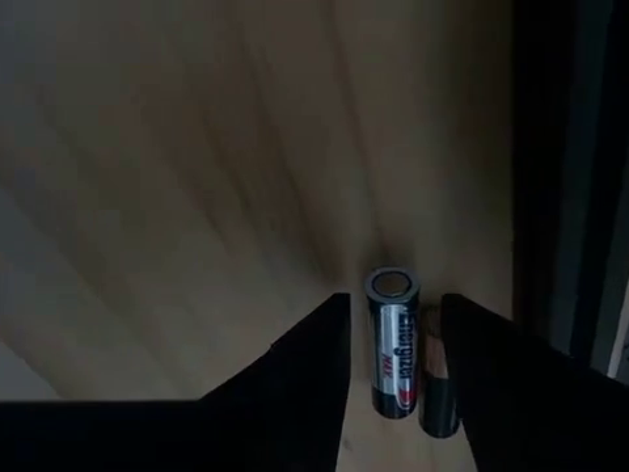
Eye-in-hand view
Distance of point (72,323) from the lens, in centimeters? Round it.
11 cm from the camera.
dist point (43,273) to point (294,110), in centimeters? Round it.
I get 7 cm.
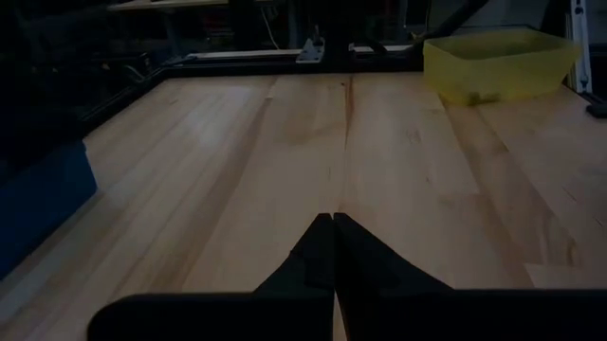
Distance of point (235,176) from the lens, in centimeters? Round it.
34 cm from the camera.
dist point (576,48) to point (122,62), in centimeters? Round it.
I get 244 cm.
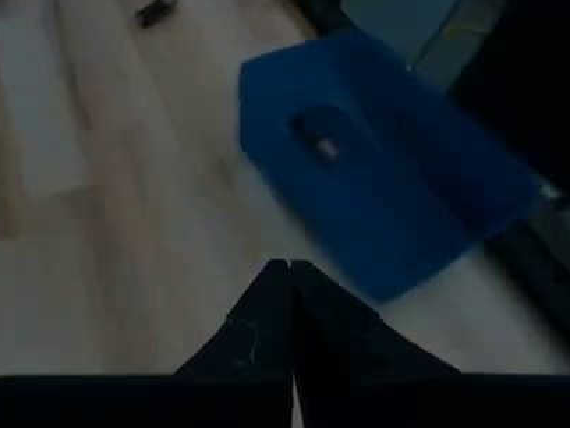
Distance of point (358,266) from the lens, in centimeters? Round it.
29 cm from the camera.
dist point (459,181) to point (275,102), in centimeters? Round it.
I get 15 cm.
